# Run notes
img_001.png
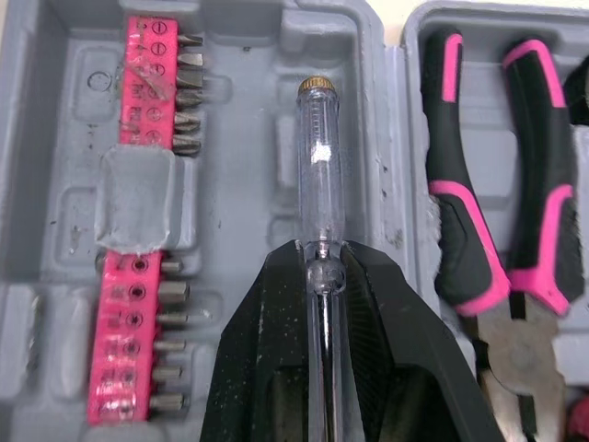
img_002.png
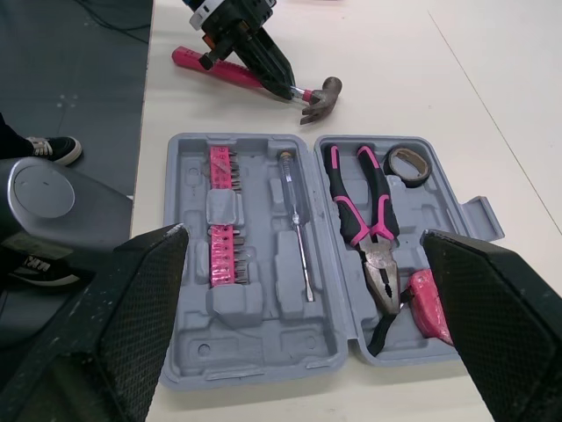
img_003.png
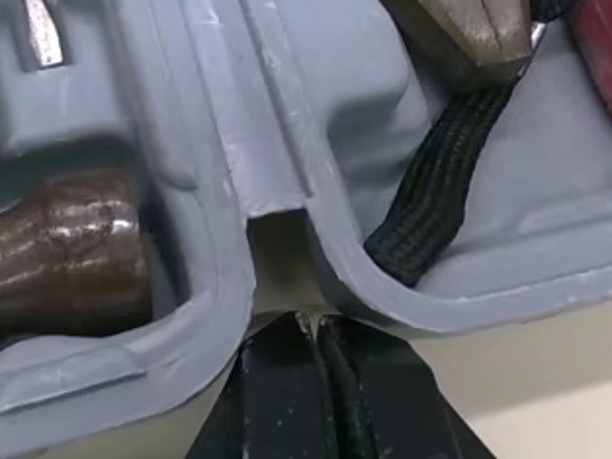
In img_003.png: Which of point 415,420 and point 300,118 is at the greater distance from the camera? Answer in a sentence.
Between point 415,420 and point 300,118, the more distant from the lens is point 300,118.
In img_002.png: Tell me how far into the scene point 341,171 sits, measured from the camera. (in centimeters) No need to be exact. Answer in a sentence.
Point 341,171 is at a depth of 31 cm.
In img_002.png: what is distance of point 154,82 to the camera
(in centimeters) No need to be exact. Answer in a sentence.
Measured from the camera, point 154,82 is 36 cm away.
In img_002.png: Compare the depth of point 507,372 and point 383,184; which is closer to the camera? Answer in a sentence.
Of point 507,372 and point 383,184, the lower depth value goes to point 507,372.
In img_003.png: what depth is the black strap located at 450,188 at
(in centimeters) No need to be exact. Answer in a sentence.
From the look of it, the black strap located at 450,188 is 10 cm from the camera.
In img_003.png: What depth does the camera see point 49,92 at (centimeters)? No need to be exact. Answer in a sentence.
Looking through the camera, point 49,92 is about 10 cm away.
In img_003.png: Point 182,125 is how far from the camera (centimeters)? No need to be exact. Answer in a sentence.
Point 182,125 lies at roughly 9 cm from the camera.
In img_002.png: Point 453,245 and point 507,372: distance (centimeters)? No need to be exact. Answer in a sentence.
As the crow flies, point 453,245 to point 507,372 is 3 cm.
